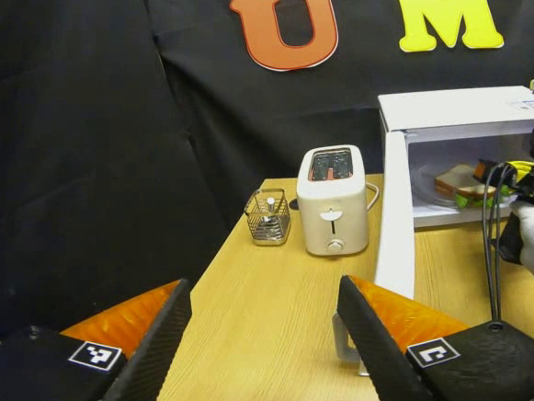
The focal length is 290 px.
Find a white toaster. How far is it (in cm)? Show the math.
Position in the image: (335, 199)
Edges: (298, 205), (366, 198)
Size in the image = sqrt((366 - 298)^2 + (205 - 198)^2) = 68 px
Real size: about 11.2 cm
Depth = focal length * real size / size in the image = 290 * 11.2 / 68 = 47.8 cm
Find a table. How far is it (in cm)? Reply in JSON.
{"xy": [272, 375], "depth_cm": 29.4}
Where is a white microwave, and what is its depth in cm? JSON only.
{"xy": [464, 108], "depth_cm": 46.0}
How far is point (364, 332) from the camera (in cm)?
10.0
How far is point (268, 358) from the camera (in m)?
0.325
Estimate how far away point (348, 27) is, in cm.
71.5
